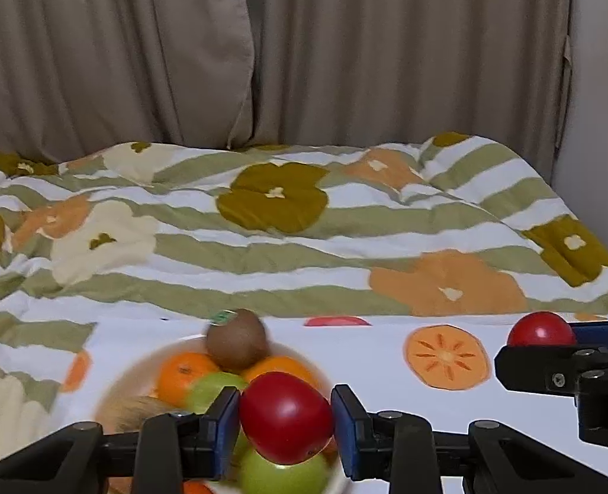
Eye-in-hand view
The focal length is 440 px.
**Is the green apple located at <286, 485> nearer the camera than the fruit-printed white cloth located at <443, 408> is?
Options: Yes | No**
Yes

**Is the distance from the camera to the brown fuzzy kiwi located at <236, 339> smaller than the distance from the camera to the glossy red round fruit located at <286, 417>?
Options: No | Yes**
No

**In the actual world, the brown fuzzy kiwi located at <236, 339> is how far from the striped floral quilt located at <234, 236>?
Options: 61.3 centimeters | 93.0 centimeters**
61.3 centimeters

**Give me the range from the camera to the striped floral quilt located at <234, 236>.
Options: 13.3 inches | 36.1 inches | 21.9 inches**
36.1 inches

